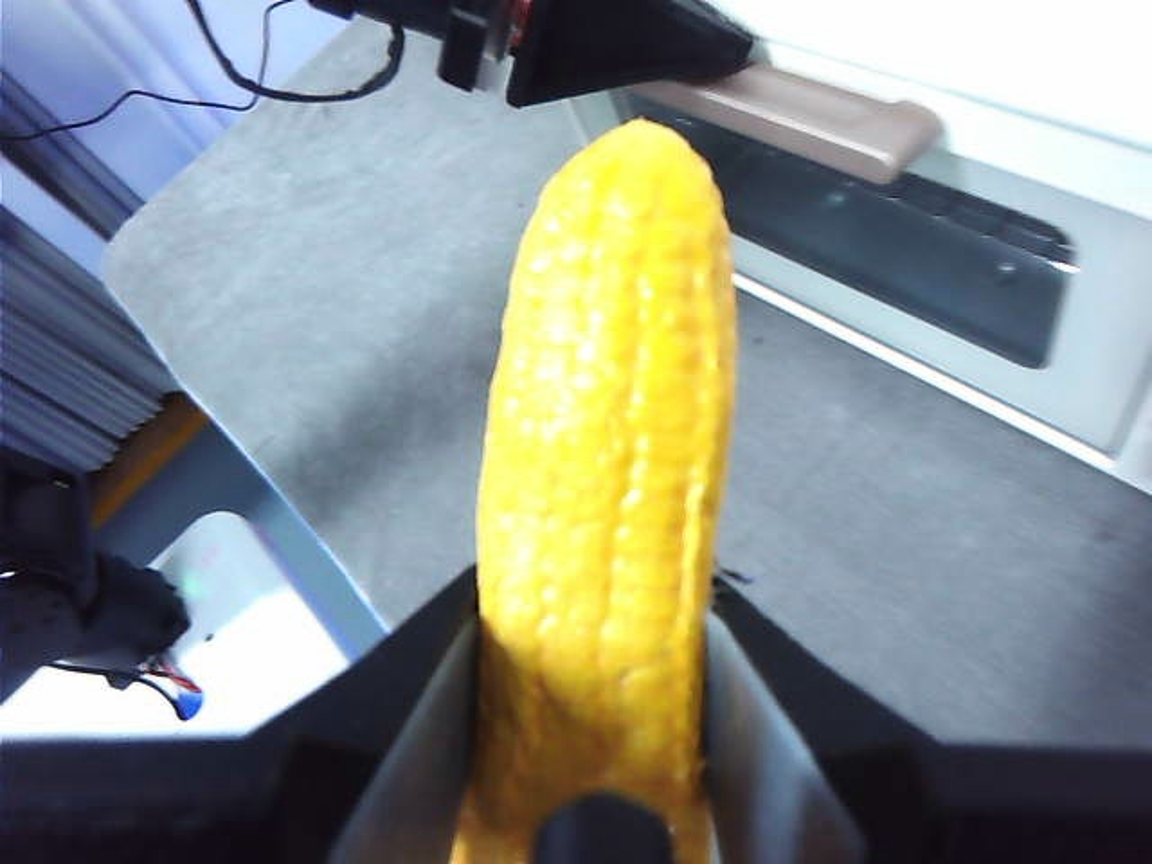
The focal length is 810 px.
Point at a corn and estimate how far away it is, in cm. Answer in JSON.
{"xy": [612, 488], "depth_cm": 10.0}
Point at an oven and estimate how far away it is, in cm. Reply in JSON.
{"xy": [1008, 233], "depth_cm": 27.4}
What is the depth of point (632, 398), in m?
0.100
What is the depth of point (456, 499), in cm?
46.9
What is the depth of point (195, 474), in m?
1.614
